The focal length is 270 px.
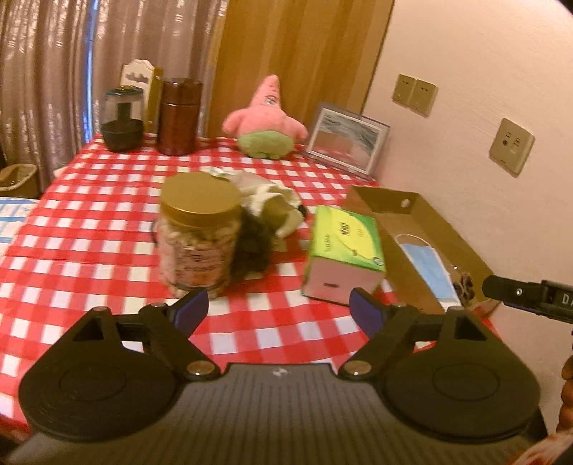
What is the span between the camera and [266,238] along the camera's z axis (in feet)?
1.118

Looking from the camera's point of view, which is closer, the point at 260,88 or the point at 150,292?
the point at 150,292

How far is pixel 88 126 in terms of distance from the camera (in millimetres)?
1293

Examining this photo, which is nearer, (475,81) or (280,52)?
(475,81)

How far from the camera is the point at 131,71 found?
3.259ft

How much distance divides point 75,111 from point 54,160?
1.415 feet

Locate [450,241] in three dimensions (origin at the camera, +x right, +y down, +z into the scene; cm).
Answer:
(36.6, 3.2, 48.8)

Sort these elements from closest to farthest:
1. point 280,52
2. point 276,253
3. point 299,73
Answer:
point 276,253
point 280,52
point 299,73

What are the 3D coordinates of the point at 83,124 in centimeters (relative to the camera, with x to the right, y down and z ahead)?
(-123.3, -64.1, 125.5)

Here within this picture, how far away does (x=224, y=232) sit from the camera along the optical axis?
10.96 inches

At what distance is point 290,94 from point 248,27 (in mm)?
251

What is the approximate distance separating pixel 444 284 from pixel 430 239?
194 millimetres

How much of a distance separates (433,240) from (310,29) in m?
0.660

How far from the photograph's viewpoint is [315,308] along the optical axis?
13.51 inches

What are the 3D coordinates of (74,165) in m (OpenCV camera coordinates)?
(-0.484, -0.143, 0.483)

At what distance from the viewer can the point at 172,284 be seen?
0.303 metres

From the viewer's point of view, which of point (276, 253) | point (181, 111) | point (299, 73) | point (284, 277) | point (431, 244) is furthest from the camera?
point (299, 73)

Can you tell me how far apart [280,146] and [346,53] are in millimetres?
386

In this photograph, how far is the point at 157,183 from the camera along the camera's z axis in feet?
1.662

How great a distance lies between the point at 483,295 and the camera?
39.1 cm

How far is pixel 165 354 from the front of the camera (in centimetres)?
6.2

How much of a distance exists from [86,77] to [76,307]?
1.587 metres

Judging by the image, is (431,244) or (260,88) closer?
(431,244)
